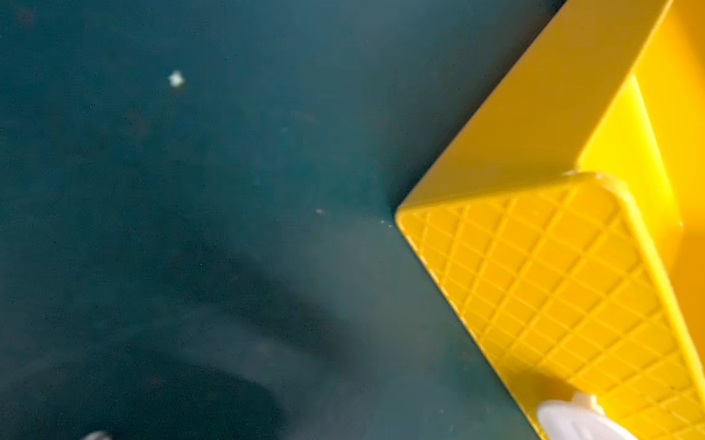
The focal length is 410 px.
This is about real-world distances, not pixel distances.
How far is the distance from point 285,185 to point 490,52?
10.3 centimetres

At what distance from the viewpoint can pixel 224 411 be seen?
3.76 inches

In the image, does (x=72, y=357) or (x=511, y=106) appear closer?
(x=72, y=357)

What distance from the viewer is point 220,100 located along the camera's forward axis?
3.91 inches

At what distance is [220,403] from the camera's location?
3.75 inches

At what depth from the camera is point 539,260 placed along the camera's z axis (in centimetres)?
9.6

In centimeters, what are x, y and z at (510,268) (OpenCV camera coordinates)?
(4.2, 1.2, 10.4)

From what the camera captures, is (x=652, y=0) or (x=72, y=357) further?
(x=652, y=0)

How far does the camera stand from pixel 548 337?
0.373 feet

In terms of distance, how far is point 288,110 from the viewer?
0.109m

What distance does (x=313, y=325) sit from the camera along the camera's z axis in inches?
4.28

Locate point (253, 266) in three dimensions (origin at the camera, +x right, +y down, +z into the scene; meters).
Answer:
(-0.023, 0.011, 0.101)

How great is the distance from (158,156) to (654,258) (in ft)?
0.341

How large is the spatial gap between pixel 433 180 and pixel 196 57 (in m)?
0.068

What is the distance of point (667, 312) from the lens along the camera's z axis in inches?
3.22

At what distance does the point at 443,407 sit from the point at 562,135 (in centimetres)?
8.9

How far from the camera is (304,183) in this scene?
110mm

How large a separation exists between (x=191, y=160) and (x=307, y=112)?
32mm

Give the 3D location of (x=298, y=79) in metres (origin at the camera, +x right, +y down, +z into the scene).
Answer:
(-0.014, -0.034, 0.111)

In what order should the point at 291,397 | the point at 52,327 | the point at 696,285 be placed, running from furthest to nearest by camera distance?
the point at 696,285 > the point at 291,397 > the point at 52,327

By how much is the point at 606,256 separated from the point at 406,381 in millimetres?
68

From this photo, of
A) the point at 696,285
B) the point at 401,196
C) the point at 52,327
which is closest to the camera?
the point at 52,327

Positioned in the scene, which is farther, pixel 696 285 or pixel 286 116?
pixel 696 285
